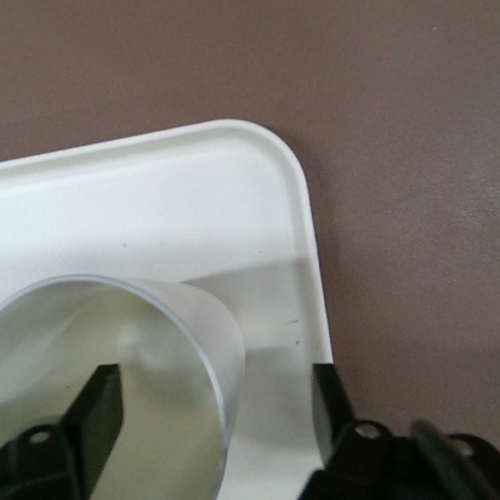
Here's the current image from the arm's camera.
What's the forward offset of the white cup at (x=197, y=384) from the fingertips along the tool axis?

0.027 m

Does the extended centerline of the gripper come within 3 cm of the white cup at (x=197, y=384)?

yes

